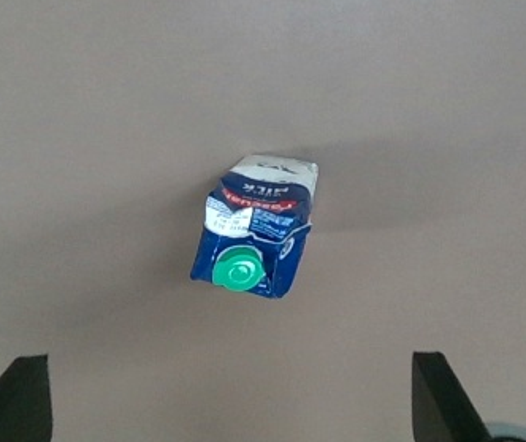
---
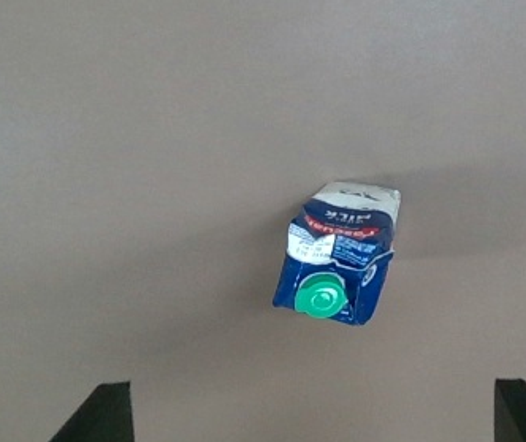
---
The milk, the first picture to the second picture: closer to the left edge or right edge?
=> right edge
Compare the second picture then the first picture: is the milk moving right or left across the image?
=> left
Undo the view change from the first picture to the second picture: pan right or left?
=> right
